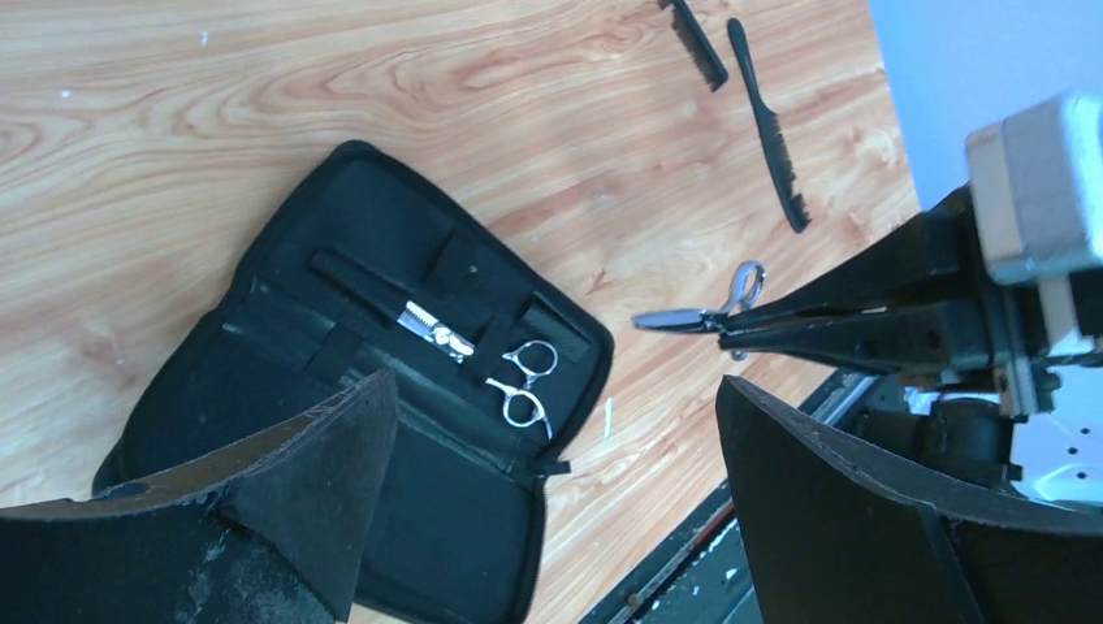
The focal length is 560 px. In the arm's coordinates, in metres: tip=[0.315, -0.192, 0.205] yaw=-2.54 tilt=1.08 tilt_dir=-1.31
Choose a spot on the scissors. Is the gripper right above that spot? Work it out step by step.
Scissors: at (419, 321)
Going straight down, the gripper lands at: (368, 373)
Offset right in the image ≈ 0.024 m
Offset up in the image ≈ 0.030 m
Image right, in the arm's axes = (cos(yaw), sin(yaw)) = (cos(-2.54), sin(-2.54)) = (-0.824, -0.566)
Image up, in the arm's axes = (-sin(yaw), cos(yaw)) = (0.566, -0.824)
Move = offset right × image right + offset up × image up = 0.024 × (-0.824, -0.566) + 0.030 × (0.566, -0.824) = (-0.003, -0.038) m
New position = tip + move = (0.315, -0.192) + (-0.003, -0.038) = (0.312, -0.230) m
Distance to move = √((-0.003)² + (-0.038)²) = 0.038 m
Lined up (within 0.02 m)? 0.038 ≥ 0.02, so no
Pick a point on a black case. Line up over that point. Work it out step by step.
Black case: at (370, 243)
Going straight down, the gripper lands at: (368, 373)
Offset right in the image ≈ -0.005 m
Offset up in the image ≈ 0.071 m
Image right, in the arm's axes = (cos(yaw), sin(yaw)) = (cos(-2.54), sin(-2.54)) = (-0.824, -0.566)
Image up, in the arm's axes = (-sin(yaw), cos(yaw)) = (0.566, -0.824)
Move = offset right × image right + offset up × image up = -0.005 × (-0.824, -0.566) + 0.071 × (0.566, -0.824) = (0.044, -0.056) m
New position = tip + move = (0.315, -0.192) + (0.044, -0.056) = (0.359, -0.248) m
Distance to move = √(0.044² + (-0.056)²) = 0.071 m
Lined up to begin with (within 0.02 m)? 0.071 ≥ 0.02, so no
